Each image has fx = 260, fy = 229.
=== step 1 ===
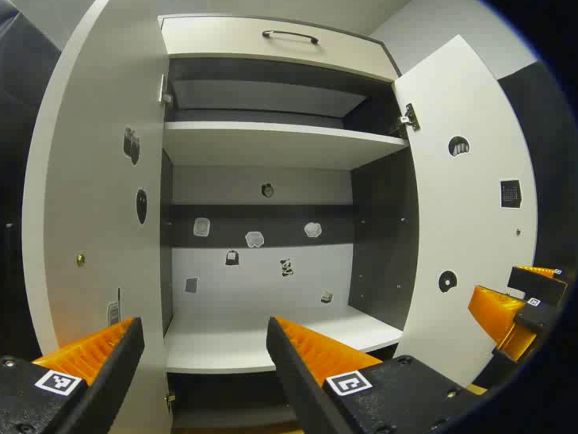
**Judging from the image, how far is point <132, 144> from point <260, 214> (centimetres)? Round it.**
approx. 43 cm

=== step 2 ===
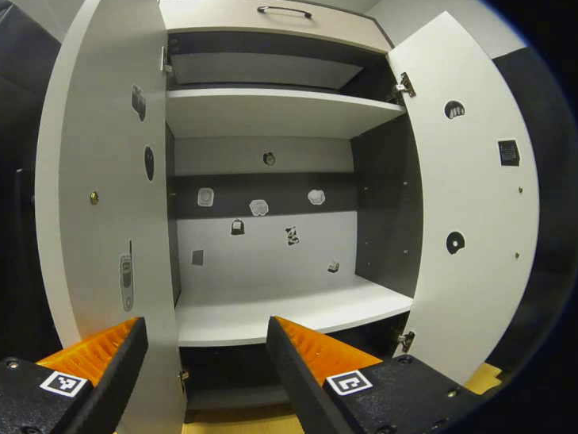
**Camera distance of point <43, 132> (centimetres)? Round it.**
approx. 7 cm

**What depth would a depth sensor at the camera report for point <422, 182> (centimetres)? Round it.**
approx. 46 cm

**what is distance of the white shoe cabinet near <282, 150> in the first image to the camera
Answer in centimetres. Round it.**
approx. 48 cm

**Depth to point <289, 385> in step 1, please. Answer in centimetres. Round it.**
approx. 9 cm

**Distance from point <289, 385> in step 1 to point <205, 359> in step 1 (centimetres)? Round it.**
approx. 38 cm

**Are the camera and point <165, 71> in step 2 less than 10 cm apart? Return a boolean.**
false

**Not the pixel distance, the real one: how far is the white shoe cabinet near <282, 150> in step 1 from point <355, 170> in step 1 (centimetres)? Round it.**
approx. 26 cm

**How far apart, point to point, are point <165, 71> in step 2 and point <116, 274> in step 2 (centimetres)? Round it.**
approx. 35 cm

